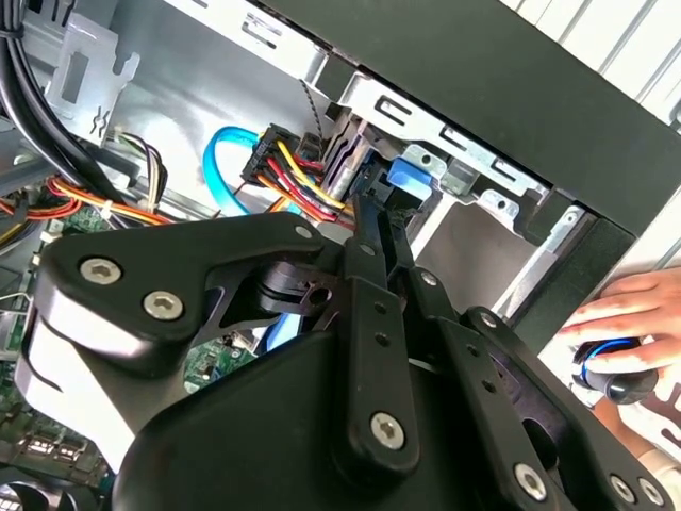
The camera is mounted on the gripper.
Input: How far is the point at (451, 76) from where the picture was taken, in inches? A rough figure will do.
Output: 5
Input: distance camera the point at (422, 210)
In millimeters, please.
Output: 170
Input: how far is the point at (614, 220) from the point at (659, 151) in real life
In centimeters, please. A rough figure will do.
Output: 3
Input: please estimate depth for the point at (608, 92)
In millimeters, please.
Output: 135
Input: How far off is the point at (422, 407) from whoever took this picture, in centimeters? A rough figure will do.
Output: 8
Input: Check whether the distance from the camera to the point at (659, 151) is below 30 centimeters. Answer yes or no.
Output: yes
